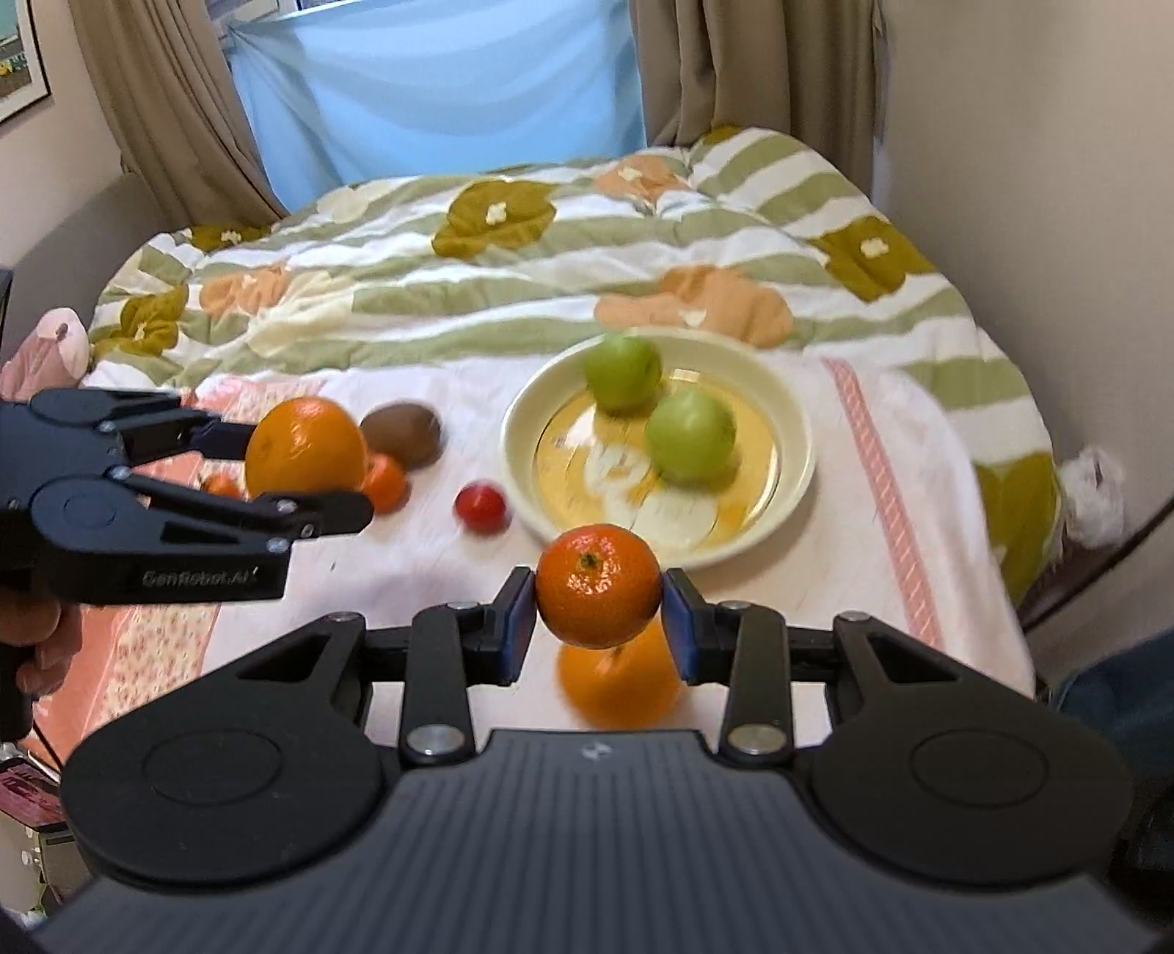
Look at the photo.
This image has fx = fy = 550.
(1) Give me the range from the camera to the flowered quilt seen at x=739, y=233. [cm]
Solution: About 83.7 cm from the camera.
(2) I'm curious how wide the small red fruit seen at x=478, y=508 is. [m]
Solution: 0.036 m or so.
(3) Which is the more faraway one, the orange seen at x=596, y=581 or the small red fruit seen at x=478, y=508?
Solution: The small red fruit, it's more distant.
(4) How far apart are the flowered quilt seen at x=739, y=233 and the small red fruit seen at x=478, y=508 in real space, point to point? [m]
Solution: Just about 0.714 m.
